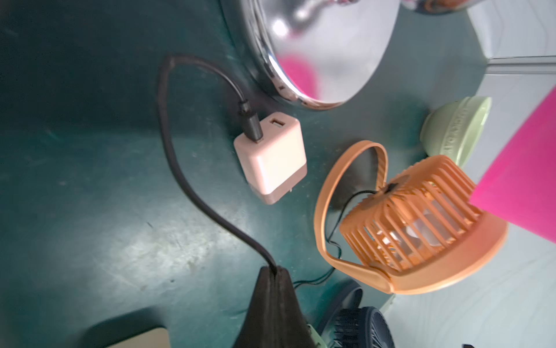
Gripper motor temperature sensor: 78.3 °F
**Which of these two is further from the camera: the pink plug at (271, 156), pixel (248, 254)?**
pixel (248, 254)

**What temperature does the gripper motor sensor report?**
The gripper motor sensor reports a temperature of 78.3 °F.

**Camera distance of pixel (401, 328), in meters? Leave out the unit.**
0.770

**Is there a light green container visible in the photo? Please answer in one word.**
Yes

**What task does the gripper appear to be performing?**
The gripper appears to be handling a dark cable that is connected to a small charger, possibly to plug it in or unplug it.

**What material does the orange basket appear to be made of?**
The orange basket appears to be made of plastic.

